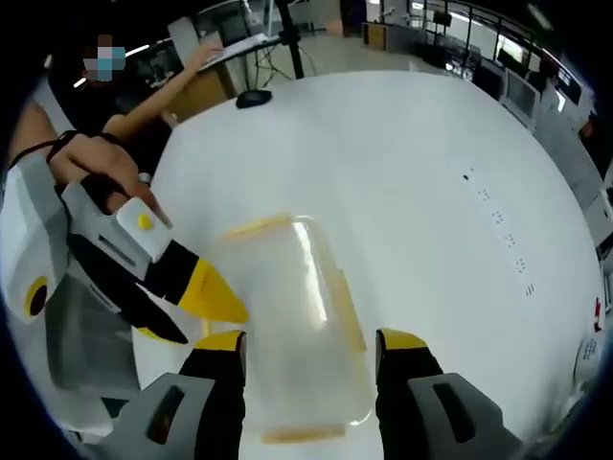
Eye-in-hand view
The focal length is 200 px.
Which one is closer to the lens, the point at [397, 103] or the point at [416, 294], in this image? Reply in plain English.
The point at [416, 294] is the nearer one.

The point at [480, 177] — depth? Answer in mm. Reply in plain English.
The point at [480, 177] sits about 249 millimetres away.

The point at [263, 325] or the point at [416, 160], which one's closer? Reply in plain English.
That's the point at [263, 325].

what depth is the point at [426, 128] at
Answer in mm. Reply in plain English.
I'd estimate 313 millimetres.

